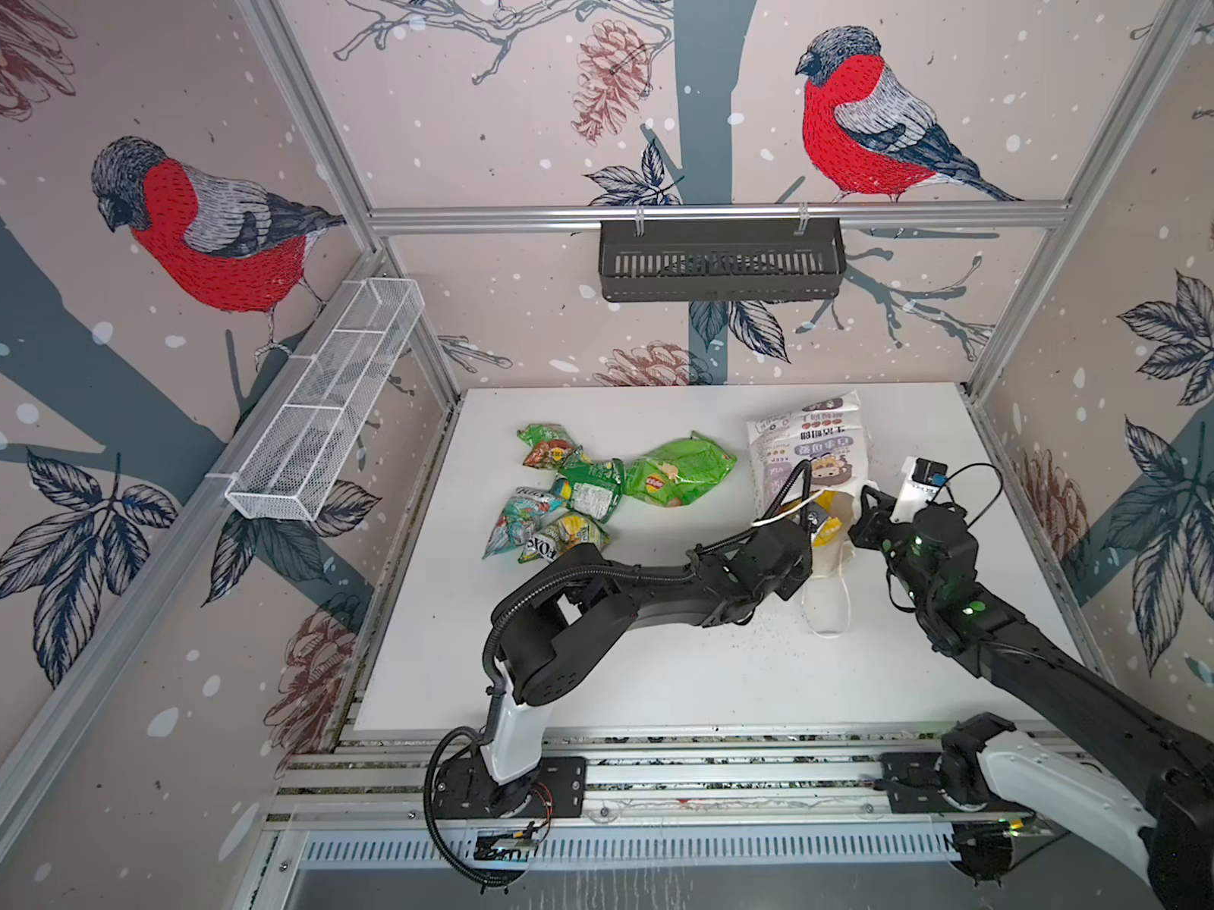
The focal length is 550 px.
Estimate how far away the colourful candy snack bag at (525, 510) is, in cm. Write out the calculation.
Opposite edges: (487, 545), (563, 474)
Actual size ≈ 18.1 cm
Size in the image = √((563 − 487)² + (545 − 474)²) = 104 px
Distance = focal length × actual size / size in the image = 550 × 18.1 / 104 = 95.7 cm
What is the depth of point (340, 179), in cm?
87.0
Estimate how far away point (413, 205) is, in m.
0.94
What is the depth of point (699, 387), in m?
1.26
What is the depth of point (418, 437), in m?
1.17
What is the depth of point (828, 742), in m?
0.80
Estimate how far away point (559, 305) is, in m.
1.11
